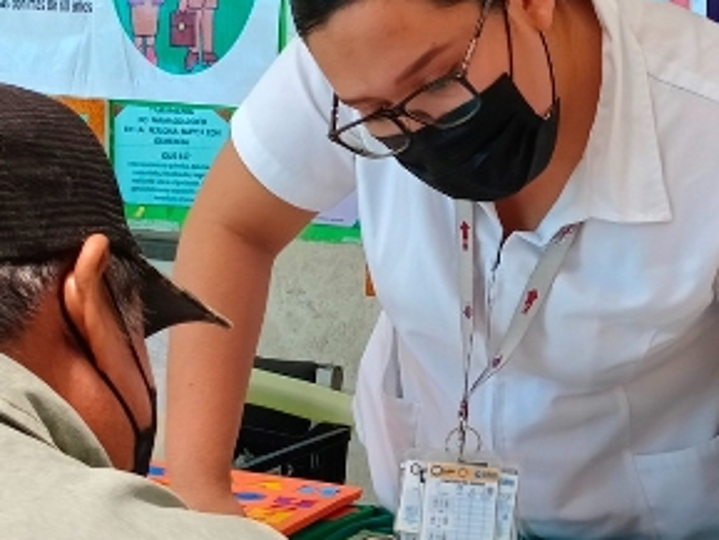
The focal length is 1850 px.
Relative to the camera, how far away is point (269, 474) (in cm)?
236

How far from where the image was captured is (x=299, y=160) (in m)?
1.91

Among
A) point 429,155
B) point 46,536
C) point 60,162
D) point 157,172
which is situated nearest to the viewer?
point 46,536

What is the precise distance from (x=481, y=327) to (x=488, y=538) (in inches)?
8.8

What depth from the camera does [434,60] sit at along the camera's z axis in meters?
1.55

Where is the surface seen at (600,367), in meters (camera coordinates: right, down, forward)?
(0.23, 0.09, 1.78)

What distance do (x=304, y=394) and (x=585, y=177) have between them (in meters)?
1.20

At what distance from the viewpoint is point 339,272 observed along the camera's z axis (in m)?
3.64

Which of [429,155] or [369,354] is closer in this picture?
[429,155]

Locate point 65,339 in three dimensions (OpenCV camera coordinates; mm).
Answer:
(-153, 36, 972)

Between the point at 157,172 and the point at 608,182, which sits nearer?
the point at 608,182

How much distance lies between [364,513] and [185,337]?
29cm

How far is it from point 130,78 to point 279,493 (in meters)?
1.75

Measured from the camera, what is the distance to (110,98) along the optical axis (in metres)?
3.67

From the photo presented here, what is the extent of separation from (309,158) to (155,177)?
177cm

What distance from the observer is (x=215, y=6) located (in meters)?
3.54

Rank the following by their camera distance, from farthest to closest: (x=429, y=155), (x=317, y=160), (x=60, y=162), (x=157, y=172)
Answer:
(x=157, y=172)
(x=317, y=160)
(x=429, y=155)
(x=60, y=162)

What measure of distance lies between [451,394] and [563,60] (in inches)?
15.8

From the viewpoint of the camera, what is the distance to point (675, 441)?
1.85 m

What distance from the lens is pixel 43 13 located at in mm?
3690

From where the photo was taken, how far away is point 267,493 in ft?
6.73

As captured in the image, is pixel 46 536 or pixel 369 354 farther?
pixel 369 354

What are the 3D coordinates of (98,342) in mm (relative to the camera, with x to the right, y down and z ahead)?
(-138, 38, 987)
